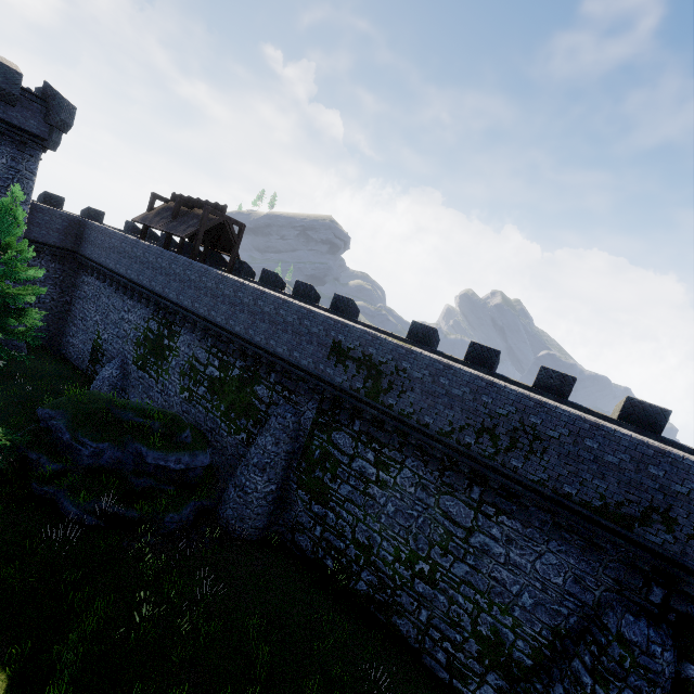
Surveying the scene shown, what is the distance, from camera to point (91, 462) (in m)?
14.1

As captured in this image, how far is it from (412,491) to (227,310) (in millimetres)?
12308

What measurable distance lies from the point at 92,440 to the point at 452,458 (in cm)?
1435

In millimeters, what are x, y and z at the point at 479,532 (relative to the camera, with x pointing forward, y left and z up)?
(11719, -4486, -6281)

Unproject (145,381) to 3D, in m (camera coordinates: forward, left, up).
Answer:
(21.97, 12.74, -2.16)

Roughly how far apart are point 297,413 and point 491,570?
9331 millimetres

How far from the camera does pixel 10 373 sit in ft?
69.4

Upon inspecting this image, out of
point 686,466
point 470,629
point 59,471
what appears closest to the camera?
point 686,466

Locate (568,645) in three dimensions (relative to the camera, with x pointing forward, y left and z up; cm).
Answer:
(1023, -654, -880)

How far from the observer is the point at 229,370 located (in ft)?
59.9

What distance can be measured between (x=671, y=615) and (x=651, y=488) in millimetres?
3435

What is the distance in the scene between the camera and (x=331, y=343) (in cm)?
1457

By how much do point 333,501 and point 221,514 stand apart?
5.06 meters

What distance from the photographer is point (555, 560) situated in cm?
1061

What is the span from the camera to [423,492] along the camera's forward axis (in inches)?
502

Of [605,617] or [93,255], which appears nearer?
[605,617]

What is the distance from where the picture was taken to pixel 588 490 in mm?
9906

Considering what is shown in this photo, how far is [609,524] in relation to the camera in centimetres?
957

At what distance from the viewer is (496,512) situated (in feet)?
37.8

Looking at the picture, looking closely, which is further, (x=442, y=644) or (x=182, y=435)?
(x=182, y=435)

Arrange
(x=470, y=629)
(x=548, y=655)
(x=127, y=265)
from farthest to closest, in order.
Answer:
(x=127, y=265)
(x=470, y=629)
(x=548, y=655)

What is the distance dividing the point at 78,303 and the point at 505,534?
32019 mm

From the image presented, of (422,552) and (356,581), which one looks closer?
(422,552)
